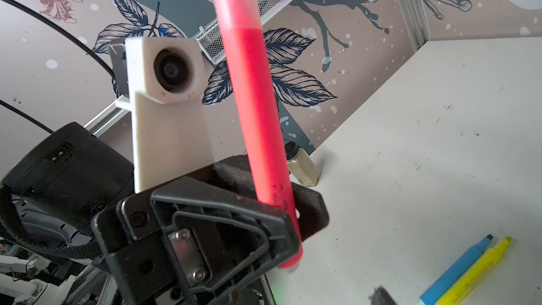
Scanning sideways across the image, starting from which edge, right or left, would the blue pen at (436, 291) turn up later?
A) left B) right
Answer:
A
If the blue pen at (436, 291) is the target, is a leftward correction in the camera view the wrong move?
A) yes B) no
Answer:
A
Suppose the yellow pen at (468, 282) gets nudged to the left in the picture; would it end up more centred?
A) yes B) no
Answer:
A
